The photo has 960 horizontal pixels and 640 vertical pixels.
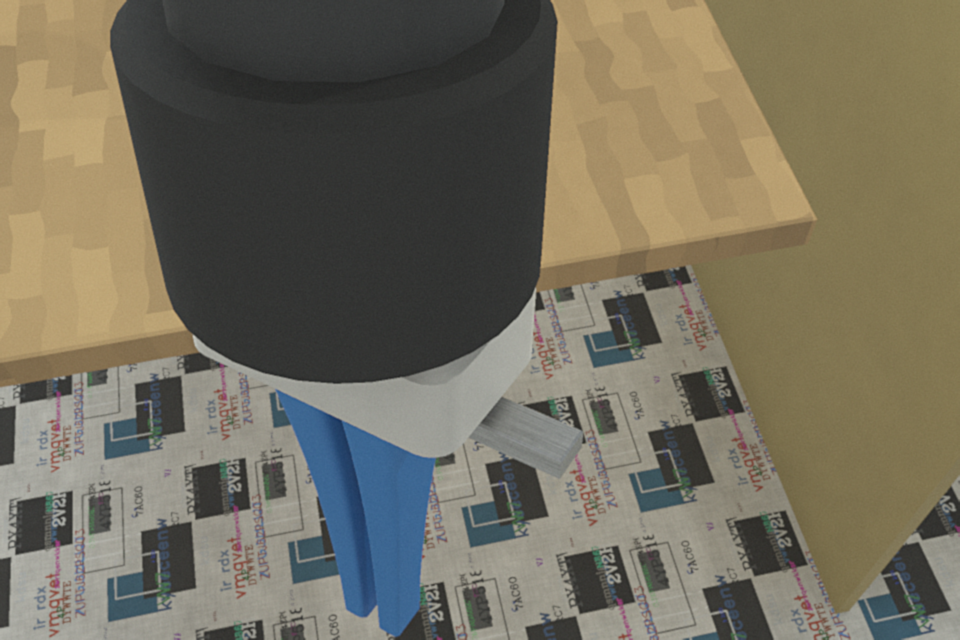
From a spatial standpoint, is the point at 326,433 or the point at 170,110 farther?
the point at 326,433

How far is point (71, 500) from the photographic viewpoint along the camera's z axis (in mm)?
1594

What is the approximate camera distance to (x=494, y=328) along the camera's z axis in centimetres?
19.6

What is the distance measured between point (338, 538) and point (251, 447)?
141.3cm

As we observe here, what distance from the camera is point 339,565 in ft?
0.929

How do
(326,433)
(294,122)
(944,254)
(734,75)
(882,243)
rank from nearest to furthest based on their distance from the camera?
(294,122), (326,433), (734,75), (944,254), (882,243)

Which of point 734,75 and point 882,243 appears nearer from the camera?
point 734,75

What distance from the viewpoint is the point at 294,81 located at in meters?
0.160

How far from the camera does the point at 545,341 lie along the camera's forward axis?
1754 mm

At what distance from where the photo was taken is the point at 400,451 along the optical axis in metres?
0.233

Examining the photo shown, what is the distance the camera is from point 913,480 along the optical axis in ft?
3.974

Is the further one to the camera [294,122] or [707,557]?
[707,557]

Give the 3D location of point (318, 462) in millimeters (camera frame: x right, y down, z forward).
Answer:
(-38, 33, 251)

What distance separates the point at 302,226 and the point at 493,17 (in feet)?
0.150

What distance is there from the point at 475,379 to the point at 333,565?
4.559 feet

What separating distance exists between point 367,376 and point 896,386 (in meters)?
1.137

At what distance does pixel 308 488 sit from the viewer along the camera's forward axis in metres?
1.605

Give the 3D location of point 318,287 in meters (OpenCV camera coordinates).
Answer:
(-0.026, -0.005, 0.173)

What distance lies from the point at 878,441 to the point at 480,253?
1205 mm

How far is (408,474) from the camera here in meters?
0.244

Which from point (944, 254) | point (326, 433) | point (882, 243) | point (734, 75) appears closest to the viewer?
point (326, 433)

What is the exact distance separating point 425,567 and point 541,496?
0.662 ft

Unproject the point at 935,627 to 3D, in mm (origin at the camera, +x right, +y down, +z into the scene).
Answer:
(628, 424, 1485)
